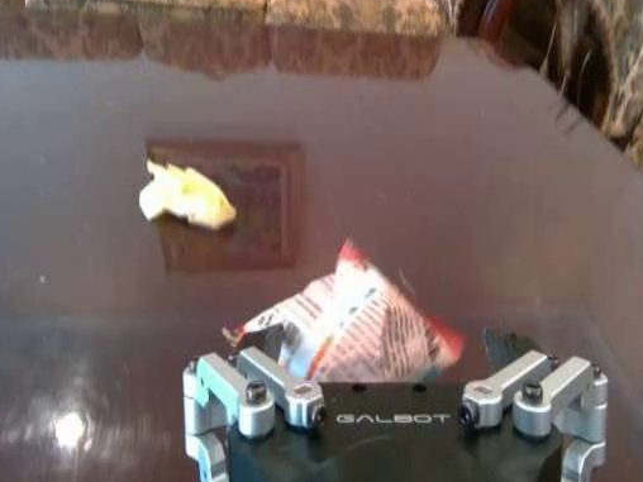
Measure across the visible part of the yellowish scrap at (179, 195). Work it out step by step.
Physical span ~ 8.1 cm
Edges: (141, 188), (233, 206)
Apparent span = sqrt((233 - 141)**2 + (206 - 188)**2) = 94 px
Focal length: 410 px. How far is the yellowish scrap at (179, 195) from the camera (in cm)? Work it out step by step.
Depth = focal length * physical span / apparent span = 410 * 8.1 / 94 = 35.3 cm
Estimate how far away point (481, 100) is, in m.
0.610
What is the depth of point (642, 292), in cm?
34.5
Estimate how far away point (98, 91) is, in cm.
50.8
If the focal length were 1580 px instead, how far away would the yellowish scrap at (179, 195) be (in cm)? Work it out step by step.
Depth = focal length * physical span / apparent span = 1580 * 8.1 / 94 = 136.1 cm
